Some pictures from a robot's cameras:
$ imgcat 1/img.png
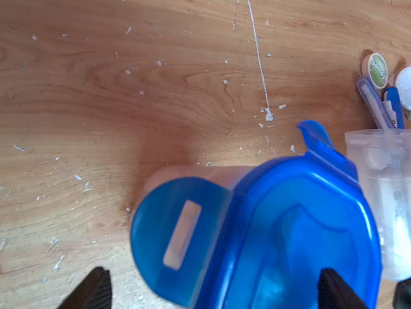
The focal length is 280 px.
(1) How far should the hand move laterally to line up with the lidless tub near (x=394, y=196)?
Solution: 0.181 meters right
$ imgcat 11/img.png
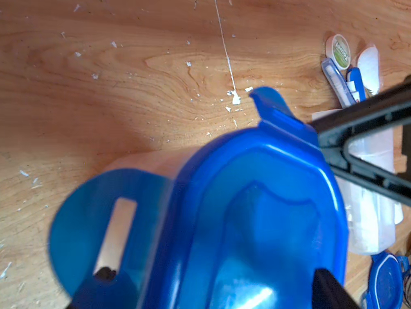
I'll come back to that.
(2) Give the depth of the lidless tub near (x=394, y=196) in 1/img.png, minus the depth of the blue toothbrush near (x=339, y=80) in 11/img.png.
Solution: -0.069 meters
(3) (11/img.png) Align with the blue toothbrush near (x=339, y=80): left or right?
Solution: right
